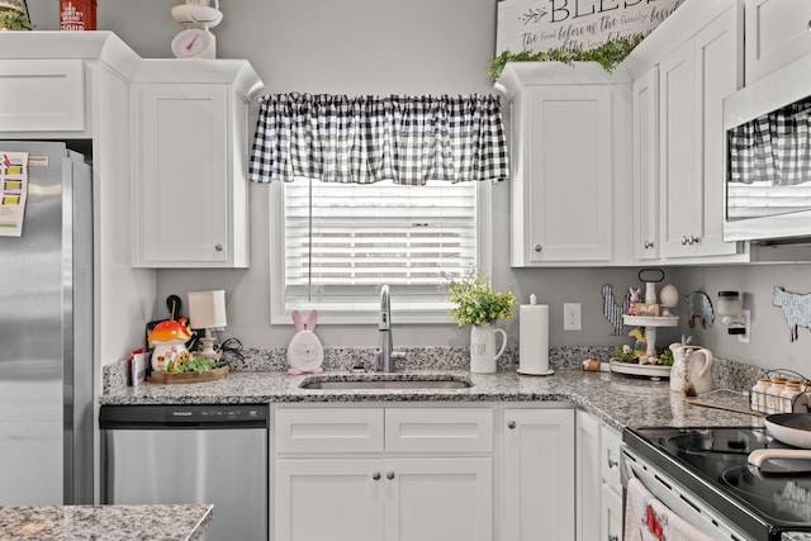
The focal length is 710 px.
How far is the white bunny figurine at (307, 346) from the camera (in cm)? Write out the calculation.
Endpoints: (297, 310), (297, 374)
True size ~ 29.4 cm
Size in the image = 374 - 310 = 64 px
Distance = focal length * true size / size in the image = 710 * 29.4 / 64 = 326.2 cm
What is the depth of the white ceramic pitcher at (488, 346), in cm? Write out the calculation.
Endpoints: (488, 324), (488, 374)
True size ~ 22.5 cm
Size in the image = 374 - 324 = 50 px
Distance = focal length * true size / size in the image = 710 * 22.5 / 50 = 319.5 cm
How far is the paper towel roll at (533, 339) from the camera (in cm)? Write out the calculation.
Endpoints: (535, 303), (535, 375)
True size ~ 31.8 cm
Size in the image = 375 - 303 = 72 px
Distance = focal length * true size / size in the image = 710 * 31.8 / 72 = 313.6 cm
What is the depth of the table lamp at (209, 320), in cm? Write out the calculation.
Endpoints: (206, 290), (210, 357)
True size ~ 30.3 cm
Size in the image = sqrt((210 - 206)**2 + (357 - 290)**2) = 67 px
Distance = focal length * true size / size in the image = 710 * 30.3 / 67 = 321.1 cm
